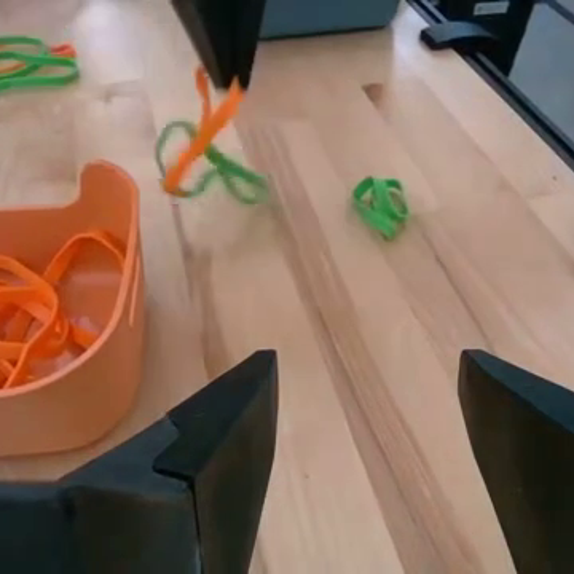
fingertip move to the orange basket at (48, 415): left 92 mm / down 31 mm / forward 34 mm
